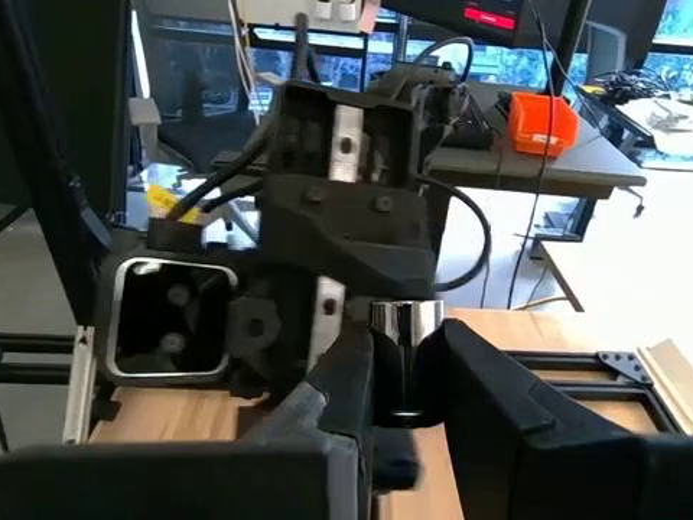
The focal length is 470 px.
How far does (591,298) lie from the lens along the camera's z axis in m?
0.944

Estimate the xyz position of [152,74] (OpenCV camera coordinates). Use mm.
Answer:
(-935, -894, 2277)

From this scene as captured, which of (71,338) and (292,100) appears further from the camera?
(71,338)

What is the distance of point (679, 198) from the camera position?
9.015 feet

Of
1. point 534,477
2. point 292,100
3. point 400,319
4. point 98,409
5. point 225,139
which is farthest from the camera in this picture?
point 225,139

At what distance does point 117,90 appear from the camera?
7.085ft

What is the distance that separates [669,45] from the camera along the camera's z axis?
2.933m

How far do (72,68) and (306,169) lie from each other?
255.8 cm

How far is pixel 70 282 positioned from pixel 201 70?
2.047 m

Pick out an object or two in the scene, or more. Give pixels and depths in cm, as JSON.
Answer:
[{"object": "desk", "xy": [572, 161], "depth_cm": 85.3}]

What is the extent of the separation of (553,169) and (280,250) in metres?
0.796

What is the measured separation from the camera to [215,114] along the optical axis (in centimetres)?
236.1

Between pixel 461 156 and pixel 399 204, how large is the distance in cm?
72.3

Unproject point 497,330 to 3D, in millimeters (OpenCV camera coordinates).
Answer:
(243, 113, 739)

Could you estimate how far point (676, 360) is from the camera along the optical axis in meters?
0.777

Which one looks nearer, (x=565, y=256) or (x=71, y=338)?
(x=71, y=338)

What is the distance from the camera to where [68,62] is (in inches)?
87.44

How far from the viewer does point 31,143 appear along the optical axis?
1.426 ft
